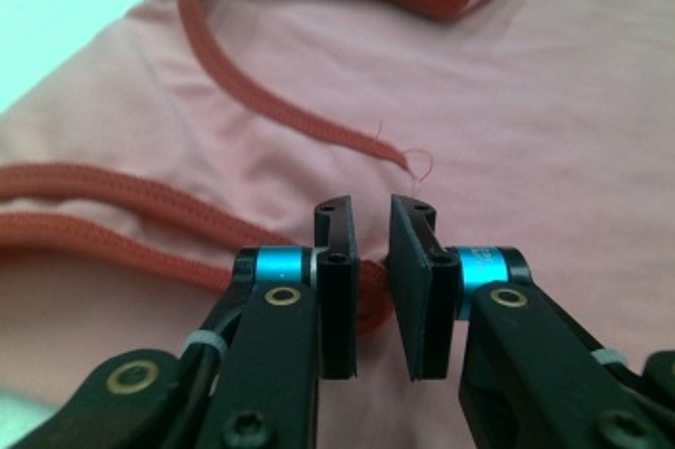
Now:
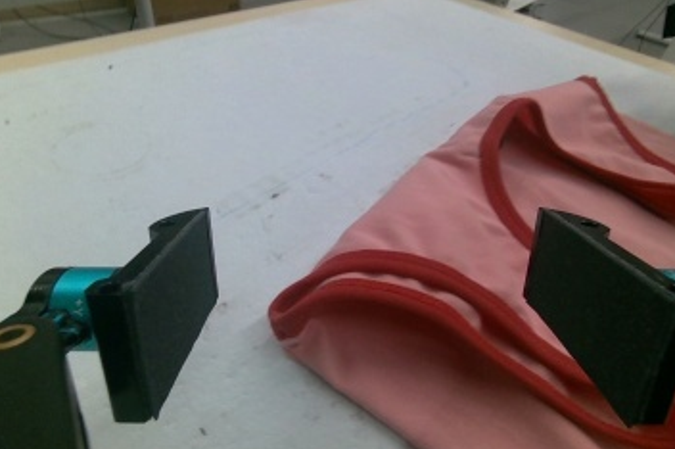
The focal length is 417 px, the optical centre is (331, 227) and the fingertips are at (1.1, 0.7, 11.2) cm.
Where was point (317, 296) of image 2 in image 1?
out of view
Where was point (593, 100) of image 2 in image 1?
out of view
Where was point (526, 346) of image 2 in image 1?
[203, 234]
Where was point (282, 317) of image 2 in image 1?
out of view
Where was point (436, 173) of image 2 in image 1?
[117, 37]
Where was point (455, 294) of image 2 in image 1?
[89, 199]
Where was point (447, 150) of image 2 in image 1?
[144, 2]
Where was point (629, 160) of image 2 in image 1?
out of view
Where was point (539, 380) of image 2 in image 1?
[215, 274]
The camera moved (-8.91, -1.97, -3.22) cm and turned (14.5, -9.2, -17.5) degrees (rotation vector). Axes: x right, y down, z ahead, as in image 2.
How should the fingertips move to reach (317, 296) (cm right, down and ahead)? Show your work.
Same point in image 1: out of view, so can't triangulate
Depth ≈ 14.3 cm
Right of the camera = (x − centre x) × depth ÷ focal length = (317 − 331) × 14.3 ÷ 417 = -0.5 cm
Down from the camera = (y − centre y) × depth ÷ focal length = (296 − 227) × 14.3 ÷ 417 = 2.4 cm
From the fingertips = (right, down, depth) − fingertips = (-0.5, 2.4, 14.3) − (1.1, 0.7, 11.2) = (-1.6, 1.7, 3.1) cm
Between the fingers? no
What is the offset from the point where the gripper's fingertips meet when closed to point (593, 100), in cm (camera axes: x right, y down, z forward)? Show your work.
Same point in image 1: out of view, so can't triangulate
Depth ≈ 28.4 cm
Right of the camera ≈ 18.0 cm
Down from the camera ≈ -8.7 cm
From the fingertips = (right, down, depth) − fingertips = (18.0, -8.7, 28.4) − (1.1, 0.7, 11.2) = (16.9, -9.4, 17.2) cm
Between the fingers? no
